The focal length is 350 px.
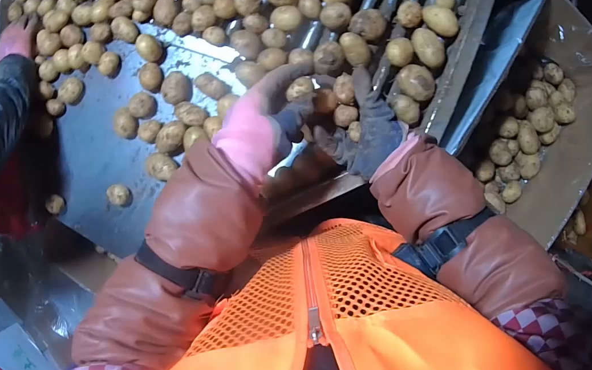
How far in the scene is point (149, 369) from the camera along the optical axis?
0.26m

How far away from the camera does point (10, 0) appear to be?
1.787 feet

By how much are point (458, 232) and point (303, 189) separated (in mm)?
239

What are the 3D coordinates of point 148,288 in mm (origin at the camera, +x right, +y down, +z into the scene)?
(-134, 93, 290)

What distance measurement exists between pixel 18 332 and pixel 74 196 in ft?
2.29

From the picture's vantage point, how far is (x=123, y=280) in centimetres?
29.3

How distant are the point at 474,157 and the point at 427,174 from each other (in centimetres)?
36.0

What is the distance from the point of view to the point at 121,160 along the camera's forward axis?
581 millimetres

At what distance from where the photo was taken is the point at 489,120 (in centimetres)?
61.4

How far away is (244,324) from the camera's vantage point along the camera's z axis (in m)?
0.25

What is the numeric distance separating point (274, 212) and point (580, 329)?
42.3 centimetres

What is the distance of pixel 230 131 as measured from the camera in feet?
1.11

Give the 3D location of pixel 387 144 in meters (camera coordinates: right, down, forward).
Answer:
(0.103, -0.047, 0.388)

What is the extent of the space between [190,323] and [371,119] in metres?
0.29

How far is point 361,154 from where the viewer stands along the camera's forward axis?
1.336 feet

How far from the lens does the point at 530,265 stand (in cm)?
27.1

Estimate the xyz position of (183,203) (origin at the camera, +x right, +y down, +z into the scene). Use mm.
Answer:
(-100, 16, 300)

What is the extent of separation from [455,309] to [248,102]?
0.27 metres
